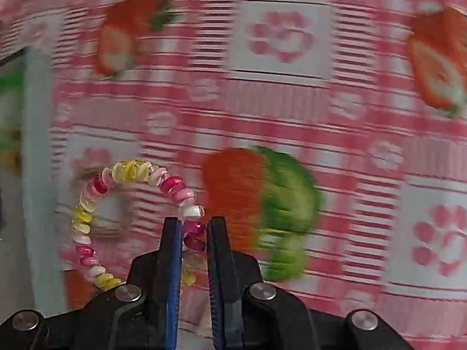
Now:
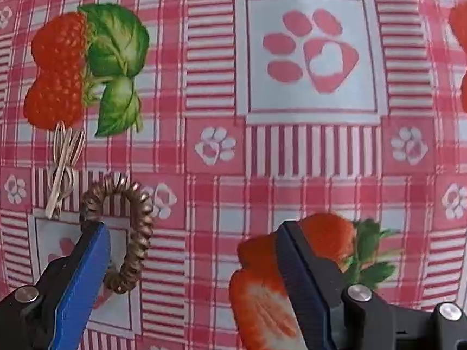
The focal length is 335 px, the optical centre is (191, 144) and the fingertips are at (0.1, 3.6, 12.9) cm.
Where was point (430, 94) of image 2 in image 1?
out of view
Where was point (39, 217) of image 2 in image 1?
[186, 329]
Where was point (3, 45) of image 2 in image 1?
[162, 155]
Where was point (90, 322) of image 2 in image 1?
out of view
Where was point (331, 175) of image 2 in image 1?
[432, 334]
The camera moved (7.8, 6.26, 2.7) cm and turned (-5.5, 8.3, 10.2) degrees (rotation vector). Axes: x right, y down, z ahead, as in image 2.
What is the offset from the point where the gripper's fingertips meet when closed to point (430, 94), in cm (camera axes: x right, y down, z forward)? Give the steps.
Same point in image 1: out of view, so can't triangulate
Depth ≈ 13.5 cm
Right of the camera ≈ 12.0 cm
Down from the camera ≈ -2.5 cm
Offset = (right, down, depth) - fingertips = (12.0, -2.5, 13.5) - (0.1, 3.6, 12.9) = (11.9, -6.1, 0.6) cm
If I closed now, would that point be between the fingertips? no
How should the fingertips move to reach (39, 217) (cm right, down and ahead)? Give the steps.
Same point in image 1: (186, 329)
Lens distortion: too large to triangulate
Depth ≈ 18.6 cm
Right of the camera ≈ -9.3 cm
Down from the camera ≈ 4.4 cm
Offset = (right, down, depth) - fingertips = (-9.3, 4.4, 18.6) - (0.1, 3.6, 12.9) = (-9.4, 0.8, 5.7) cm
If I closed now, would that point be between the fingertips? no
